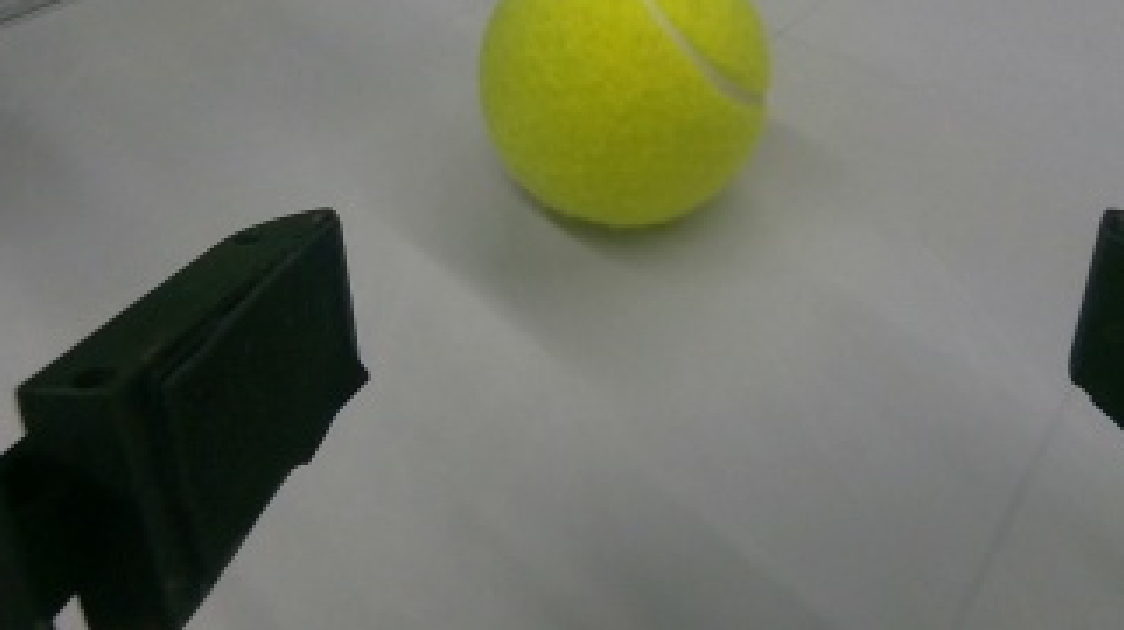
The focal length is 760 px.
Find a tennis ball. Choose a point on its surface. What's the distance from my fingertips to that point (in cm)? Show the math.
Where the fingertips would meet: at (710, 261), depth ≈ 11.2 cm
Tennis ball: at (621, 50), depth ≈ 14.3 cm
Forward = object depth - fingertip depth = 14.3 - 11.2 = 3.1 cm
Right of the fingertips ≈ -1.4 cm
Down from the fingertips ≈ -3.8 cm
Total distance = sqrt(forward^2 + right^2 + down^2) = sqrt(3.1^2 + (-1.4)^2 + (-3.8)^2) = 5.1 cm
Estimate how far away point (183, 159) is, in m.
0.20
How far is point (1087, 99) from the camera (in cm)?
22.6
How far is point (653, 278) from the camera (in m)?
0.18
